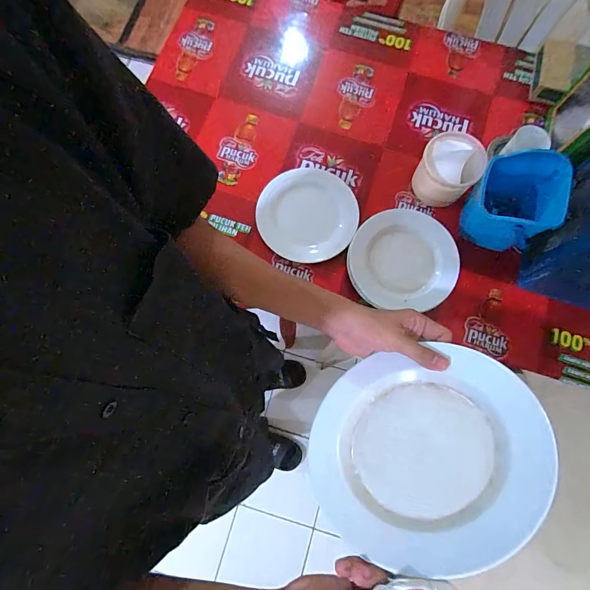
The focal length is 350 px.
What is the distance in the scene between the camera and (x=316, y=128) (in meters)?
0.87

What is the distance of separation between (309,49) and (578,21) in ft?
2.50

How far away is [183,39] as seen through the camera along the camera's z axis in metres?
0.92

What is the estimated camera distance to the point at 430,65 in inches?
36.76

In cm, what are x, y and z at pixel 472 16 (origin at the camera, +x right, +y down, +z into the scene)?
(53.8, -84.5, 106.5)

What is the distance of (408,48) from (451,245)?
1.973 ft

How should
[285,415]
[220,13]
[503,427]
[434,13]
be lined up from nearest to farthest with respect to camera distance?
[503,427] → [220,13] → [285,415] → [434,13]

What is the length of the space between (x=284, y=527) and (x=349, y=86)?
144.8cm

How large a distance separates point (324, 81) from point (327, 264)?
0.49 metres

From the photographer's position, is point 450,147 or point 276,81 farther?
point 276,81

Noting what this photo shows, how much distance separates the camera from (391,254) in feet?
2.45

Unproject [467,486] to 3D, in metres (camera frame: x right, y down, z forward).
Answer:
(0.151, 0.168, 0.307)

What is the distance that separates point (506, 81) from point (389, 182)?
1.441 feet

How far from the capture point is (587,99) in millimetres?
812

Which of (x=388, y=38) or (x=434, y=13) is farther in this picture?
(x=434, y=13)

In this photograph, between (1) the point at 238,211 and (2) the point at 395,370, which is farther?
(1) the point at 238,211

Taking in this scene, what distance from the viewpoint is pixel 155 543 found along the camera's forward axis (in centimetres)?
35.8

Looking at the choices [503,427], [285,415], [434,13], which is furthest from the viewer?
[434,13]

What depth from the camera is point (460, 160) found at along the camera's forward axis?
0.78 metres

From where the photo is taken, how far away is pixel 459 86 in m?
0.92

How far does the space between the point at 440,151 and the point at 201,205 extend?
0.60 metres

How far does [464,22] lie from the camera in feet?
3.58

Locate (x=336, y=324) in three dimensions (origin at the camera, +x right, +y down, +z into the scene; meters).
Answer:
(0.050, 0.035, 0.420)
